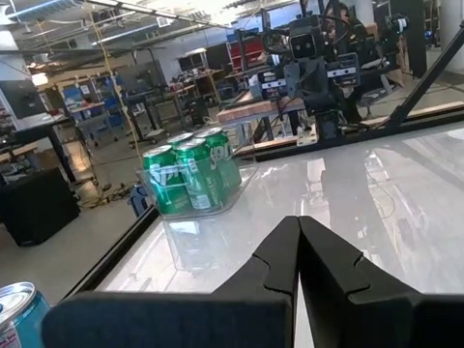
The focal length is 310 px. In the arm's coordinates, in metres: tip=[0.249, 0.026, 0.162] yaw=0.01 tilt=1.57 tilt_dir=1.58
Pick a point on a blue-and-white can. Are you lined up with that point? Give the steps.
Blue-and-white can: pixel (3, 317)
Going straight down, the gripper lands: below the image
Gap right in the image ≈ -0.179 m
Gap up in the image ≈ 0.041 m
Image right, in the arm's axes = (cos(yaw), sin(yaw)) = (cos(0.01), sin(0.01)) = (1.000, 0.010)
Image up, in the arm's axes = (-sin(yaw), cos(yaw)) = (-0.010, 1.000)
Move = gap right × image right + gap up × image up = -0.179 × (1.000, 0.010) + 0.041 × (-0.010, 1.000) = (-0.179, 0.039) m
Goal = tip + move = (0.249, 0.026) + (-0.179, 0.039) = (0.070, 0.065) m
Distance to move = √((-0.179)² + 0.039²) = 0.183 m
Lined up (within 0.02 m)? 0.183 ≥ 0.02, so no
